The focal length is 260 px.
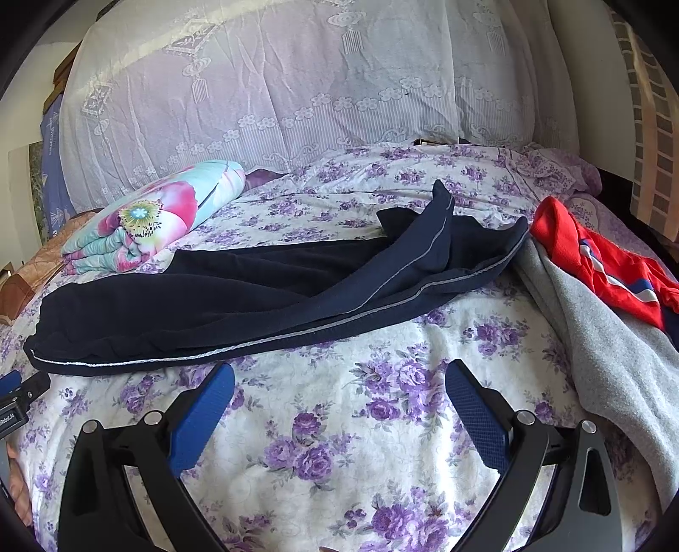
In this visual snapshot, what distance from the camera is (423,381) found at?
6.59 inches

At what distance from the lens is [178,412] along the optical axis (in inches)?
2.73

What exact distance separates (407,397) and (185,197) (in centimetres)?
52.9

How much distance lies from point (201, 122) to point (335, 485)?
85.1 centimetres

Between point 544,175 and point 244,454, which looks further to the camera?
point 544,175

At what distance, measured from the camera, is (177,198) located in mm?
422

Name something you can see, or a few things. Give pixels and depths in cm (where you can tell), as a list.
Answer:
- cuffs (445,224): 26.1 cm
- grey garment (594,339)

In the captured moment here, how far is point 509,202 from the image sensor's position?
0.447 m

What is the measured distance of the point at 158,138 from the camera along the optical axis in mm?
574

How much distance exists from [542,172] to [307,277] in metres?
0.625

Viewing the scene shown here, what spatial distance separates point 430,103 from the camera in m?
0.476

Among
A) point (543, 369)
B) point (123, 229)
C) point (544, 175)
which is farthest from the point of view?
point (544, 175)

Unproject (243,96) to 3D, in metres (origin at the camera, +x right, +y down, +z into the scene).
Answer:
(-0.267, -0.531, 0.534)

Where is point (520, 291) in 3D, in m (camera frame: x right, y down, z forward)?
(0.200, 0.003, 0.240)

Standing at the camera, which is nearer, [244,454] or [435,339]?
[244,454]

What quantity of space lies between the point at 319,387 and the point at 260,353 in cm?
6.2

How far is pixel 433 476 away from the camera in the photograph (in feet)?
0.356

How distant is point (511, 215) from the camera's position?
41.0cm
